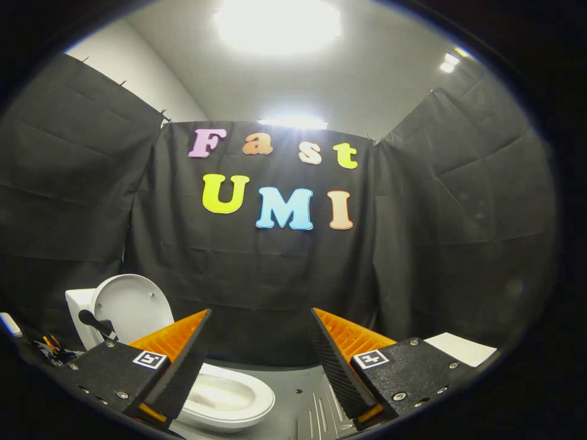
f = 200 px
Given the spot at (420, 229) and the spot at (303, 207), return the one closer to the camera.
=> the spot at (420, 229)
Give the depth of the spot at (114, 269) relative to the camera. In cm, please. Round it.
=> 87 cm
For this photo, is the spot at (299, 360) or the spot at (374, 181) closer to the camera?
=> the spot at (299, 360)
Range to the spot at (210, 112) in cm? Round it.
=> 285 cm
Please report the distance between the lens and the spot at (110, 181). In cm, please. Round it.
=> 87 cm
